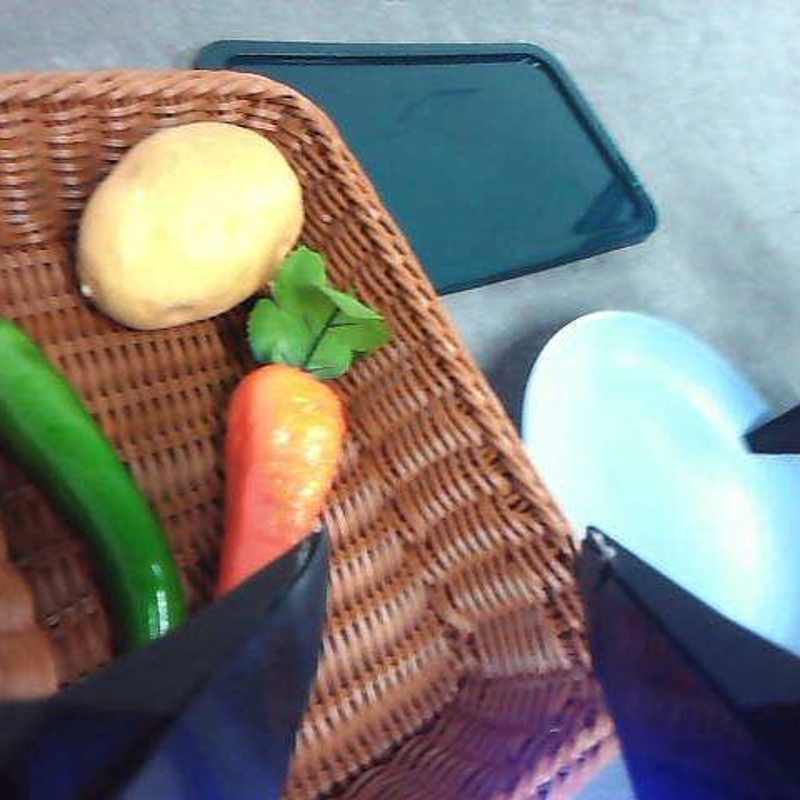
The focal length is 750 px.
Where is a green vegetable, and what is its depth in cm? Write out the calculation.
Location: (312, 325)
Endpoints: (272, 291), (349, 367)
Size in the image = √((349 − 272)² + (367 − 291)²) = 108 px
True size ≈ 4.2 cm
Depth = focal length × true size / size in the image = 750 × 4.2 / 108 = 29.2 cm
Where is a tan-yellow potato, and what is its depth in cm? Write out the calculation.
Location: (194, 220)
Endpoints: (104, 310), (272, 143)
Size in the image = √((272 − 104)² + (310 − 143)²) = 237 px
True size ≈ 9.0 cm
Depth = focal length × true size / size in the image = 750 × 9.0 / 237 = 28.5 cm
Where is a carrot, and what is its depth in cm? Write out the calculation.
Location: (285, 415)
Endpoints: (225, 478), (331, 484)
Size in the image = √((331 − 225)² + (484 − 478)²) = 106 px
True size ≈ 3.7 cm
Depth = focal length × true size / size in the image = 750 × 3.7 / 106 = 26.2 cm
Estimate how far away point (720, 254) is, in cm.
54.3
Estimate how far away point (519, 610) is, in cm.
9.9
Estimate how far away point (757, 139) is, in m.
0.655
